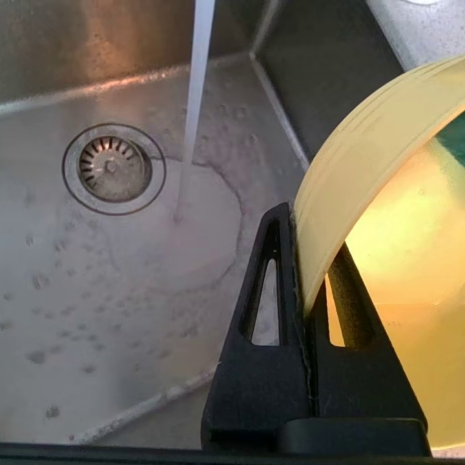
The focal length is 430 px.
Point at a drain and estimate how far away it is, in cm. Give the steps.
Pixel: (114, 160)
Edges: (62, 169), (165, 169)
Size in the image = 165 − 62 = 103 px
True size ≈ 11.9 cm
Distance = focal length × true size / size in the image = 430 × 11.9 / 103 = 49.7 cm
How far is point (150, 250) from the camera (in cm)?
49.9
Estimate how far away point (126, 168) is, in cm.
52.2
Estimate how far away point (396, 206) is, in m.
0.154
